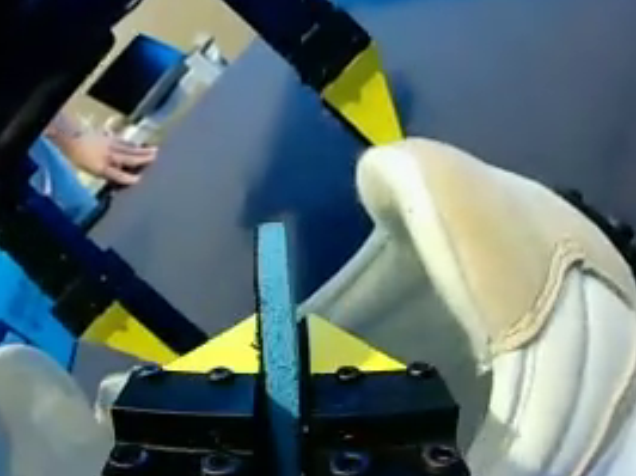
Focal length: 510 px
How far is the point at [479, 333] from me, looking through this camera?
about 85 millimeters
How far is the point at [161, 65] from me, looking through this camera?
about 1858 millimeters
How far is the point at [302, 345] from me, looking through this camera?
about 106 millimeters
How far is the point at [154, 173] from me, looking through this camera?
about 785 millimeters
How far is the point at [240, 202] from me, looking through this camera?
about 467 millimeters
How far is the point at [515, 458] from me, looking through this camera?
about 86 millimeters
